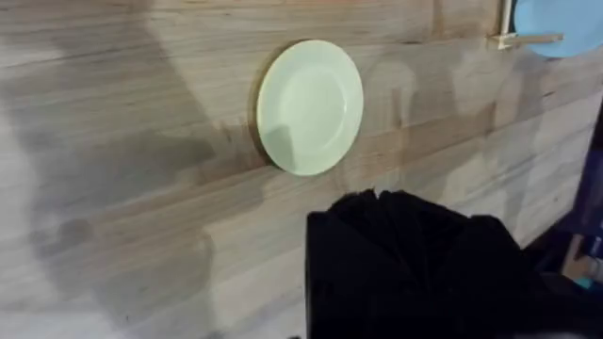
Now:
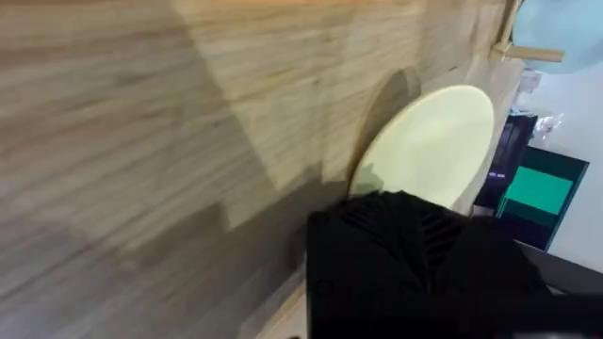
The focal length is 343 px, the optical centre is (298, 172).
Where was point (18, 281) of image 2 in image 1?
[59, 56]
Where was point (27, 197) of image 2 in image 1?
[64, 22]
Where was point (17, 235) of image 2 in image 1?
[60, 36]
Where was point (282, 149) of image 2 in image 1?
[203, 48]
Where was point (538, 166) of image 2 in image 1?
out of view
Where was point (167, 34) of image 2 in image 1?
out of view
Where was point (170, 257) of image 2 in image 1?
[129, 81]
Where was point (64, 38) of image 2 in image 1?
out of view
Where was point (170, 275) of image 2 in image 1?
[129, 92]
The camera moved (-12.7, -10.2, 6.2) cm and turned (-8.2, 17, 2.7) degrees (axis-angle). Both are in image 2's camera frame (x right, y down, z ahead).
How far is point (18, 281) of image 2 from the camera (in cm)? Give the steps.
Same point in image 1: (59, 56)
Lens distortion: small
With the camera's turn undone = (59, 56) rotated by (8.2, -17, -2.7) degrees = (-180, -36)
Disparity in y = -36 − 281 = -317 px
Pixels from centre = -36 − 172 = -208 px
Depth = (focal length × move down − pixels from centre × move ahead) ÷ disparity = (343 × (-10.2) − (-208) × 6.2) ÷ (-317) = (-3498.6 − (-1289.6)) ÷ (-317) = -2209 ÷ (-317) = 7.0 cm
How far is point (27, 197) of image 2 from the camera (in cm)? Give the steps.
Same point in image 1: (64, 22)
Lens distortion: small
With the camera's turn undone = (64, 22) rotated by (8.2, -17, -2.7) degrees = (-181, -88)
Disparity in y = -88 − 197 = -285 px
Pixels from centre = -88 − 172 = -260 px
Depth = (focal length × move down − pixels from centre × move ahead) ÷ disparity = (343 × (-10.2) − (-260) × 6.2) ÷ (-285) = (-3498.6 − (-1612)) ÷ (-285) = -1886.6 ÷ (-285) = 6.6 cm
